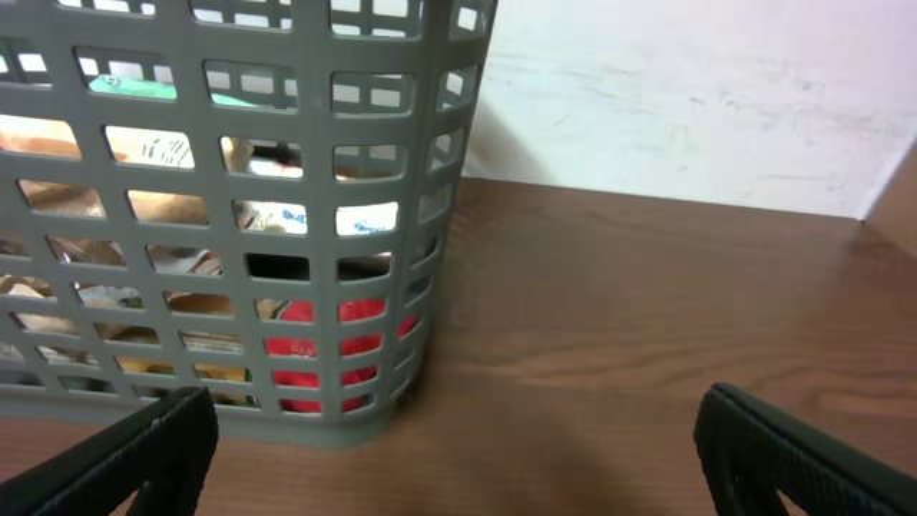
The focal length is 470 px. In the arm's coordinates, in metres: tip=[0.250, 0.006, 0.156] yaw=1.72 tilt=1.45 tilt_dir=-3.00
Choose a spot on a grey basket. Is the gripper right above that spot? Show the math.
Grey basket: pixel (354, 70)
Spot straight below the gripper: below the picture
Gap right in the picture ≈ -0.033 m
Gap up in the picture ≈ 0.077 m
Picture right, in the arm's axes = (cos(yaw), sin(yaw)) = (cos(1.72), sin(1.72)) = (-0.149, 0.989)
Picture up, in the arm's axes = (-sin(yaw), cos(yaw)) = (-0.989, -0.149)
Move = gap right × picture right + gap up × picture up = -0.033 × (-0.149, 0.989) + 0.077 × (-0.989, -0.149) = (-0.071, -0.044) m
New position = tip + move = (0.250, 0.006) + (-0.071, -0.044) = (0.179, -0.038) m
Distance to move = √((-0.071)² + (-0.044)²) = 0.084 m
Lined up (within 0.02 m)? 0.084 ≥ 0.02, so no
